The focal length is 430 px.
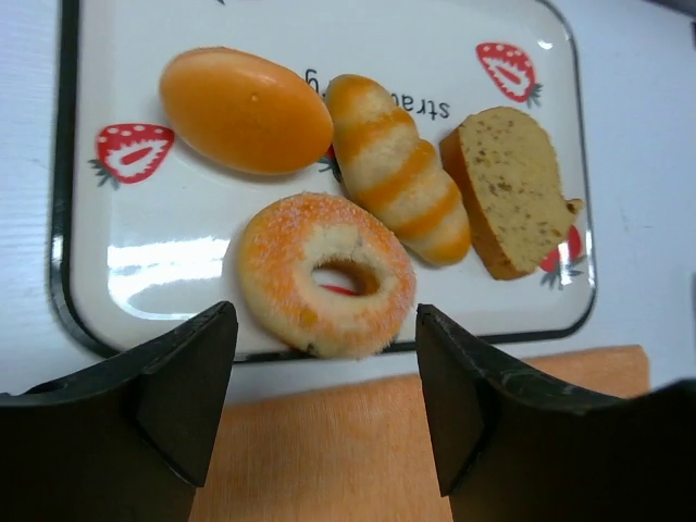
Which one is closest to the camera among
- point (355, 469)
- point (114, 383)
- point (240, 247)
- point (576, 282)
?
point (114, 383)

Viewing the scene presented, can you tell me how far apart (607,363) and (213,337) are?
0.31 meters

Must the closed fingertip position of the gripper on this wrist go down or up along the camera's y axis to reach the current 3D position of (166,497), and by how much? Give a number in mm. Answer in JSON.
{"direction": "down", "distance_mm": 33}

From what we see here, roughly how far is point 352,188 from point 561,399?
0.19 metres

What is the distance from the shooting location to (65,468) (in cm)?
6.0

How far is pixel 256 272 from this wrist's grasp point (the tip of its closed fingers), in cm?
6.1

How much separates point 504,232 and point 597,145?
172mm

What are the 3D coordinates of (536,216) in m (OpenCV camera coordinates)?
(0.136, -0.033, 0.293)

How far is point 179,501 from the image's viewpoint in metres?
0.10

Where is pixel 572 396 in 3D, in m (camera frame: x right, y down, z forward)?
(0.038, 0.021, 0.069)

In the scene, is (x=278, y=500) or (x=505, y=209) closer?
(x=278, y=500)

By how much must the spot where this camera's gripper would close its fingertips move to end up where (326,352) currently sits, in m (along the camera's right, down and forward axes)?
(-0.001, 0.027, 0.062)

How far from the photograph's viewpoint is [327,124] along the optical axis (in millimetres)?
215

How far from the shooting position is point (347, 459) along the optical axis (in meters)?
0.23

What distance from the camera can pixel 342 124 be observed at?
9.51 inches

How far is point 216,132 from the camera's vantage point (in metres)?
0.20

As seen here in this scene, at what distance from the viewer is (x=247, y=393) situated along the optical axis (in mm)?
221

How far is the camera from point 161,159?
0.22 m

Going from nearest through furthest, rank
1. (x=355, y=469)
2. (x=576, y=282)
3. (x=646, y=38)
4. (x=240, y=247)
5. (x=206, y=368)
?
(x=206, y=368) → (x=240, y=247) → (x=355, y=469) → (x=576, y=282) → (x=646, y=38)

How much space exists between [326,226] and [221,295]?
0.07 m

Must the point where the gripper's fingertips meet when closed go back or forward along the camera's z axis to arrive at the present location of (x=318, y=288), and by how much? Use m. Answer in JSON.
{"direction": "forward", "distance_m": 0.057}

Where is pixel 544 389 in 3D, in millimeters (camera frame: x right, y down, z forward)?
(36, 22, 74)

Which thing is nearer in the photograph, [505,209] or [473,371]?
[473,371]

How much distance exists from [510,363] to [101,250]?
0.617 ft

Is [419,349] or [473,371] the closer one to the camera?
[473,371]

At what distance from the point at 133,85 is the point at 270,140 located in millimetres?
78

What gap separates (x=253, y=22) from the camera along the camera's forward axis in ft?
0.80
